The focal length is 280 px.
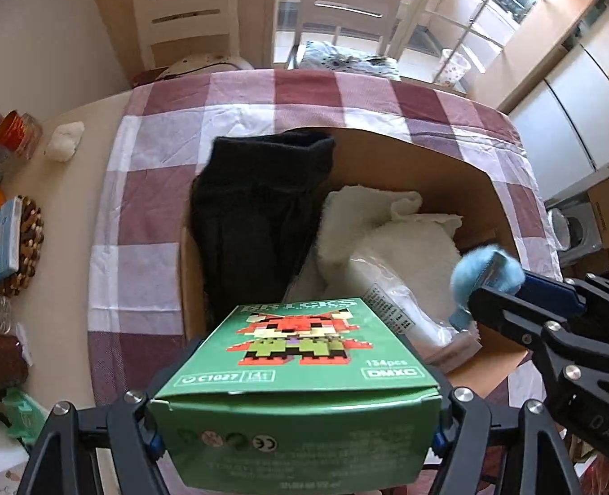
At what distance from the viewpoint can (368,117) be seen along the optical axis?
37.9 centimetres

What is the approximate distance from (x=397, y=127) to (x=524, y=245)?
280 millimetres

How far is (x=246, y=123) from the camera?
35.8 centimetres

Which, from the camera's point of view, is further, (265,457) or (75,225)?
(75,225)

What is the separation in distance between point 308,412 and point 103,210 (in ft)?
1.251

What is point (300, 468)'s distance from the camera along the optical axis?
0.069 m

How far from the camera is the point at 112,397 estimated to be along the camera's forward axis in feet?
0.786

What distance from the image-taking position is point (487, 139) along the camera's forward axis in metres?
0.404

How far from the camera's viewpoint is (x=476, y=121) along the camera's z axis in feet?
1.361

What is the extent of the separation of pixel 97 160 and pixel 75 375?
1.047 ft

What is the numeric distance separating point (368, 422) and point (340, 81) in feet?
1.540

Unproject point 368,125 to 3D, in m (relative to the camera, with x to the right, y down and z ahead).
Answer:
(0.094, -0.180, 0.373)

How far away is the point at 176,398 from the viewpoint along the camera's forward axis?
69 mm

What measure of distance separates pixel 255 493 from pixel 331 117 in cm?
41.7

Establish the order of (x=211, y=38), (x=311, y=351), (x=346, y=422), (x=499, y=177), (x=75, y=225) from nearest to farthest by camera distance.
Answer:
(x=346, y=422) → (x=311, y=351) → (x=75, y=225) → (x=499, y=177) → (x=211, y=38)

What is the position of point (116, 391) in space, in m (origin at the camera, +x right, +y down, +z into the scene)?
(-0.227, 0.168, 0.243)

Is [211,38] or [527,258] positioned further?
[211,38]

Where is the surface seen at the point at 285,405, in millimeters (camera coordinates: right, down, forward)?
(-5, 44, 68)

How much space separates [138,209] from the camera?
310 mm

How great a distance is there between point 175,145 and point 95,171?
142 millimetres

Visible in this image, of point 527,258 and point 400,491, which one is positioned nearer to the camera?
point 400,491

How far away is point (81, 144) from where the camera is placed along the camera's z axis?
1.114ft

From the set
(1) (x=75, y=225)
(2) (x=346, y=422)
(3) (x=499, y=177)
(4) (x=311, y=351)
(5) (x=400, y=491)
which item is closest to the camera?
(2) (x=346, y=422)
